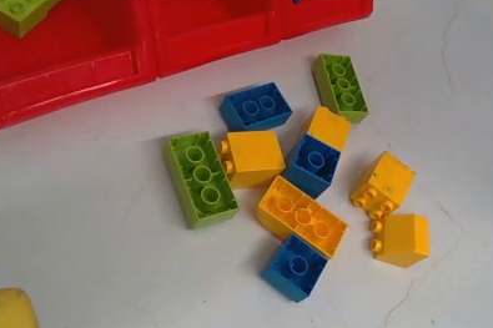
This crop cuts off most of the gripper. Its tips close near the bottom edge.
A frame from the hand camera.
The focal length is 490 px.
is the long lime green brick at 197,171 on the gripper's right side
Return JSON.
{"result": false}

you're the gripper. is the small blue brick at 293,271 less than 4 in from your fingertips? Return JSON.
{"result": false}

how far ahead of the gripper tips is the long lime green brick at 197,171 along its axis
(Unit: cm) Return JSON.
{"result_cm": 23}

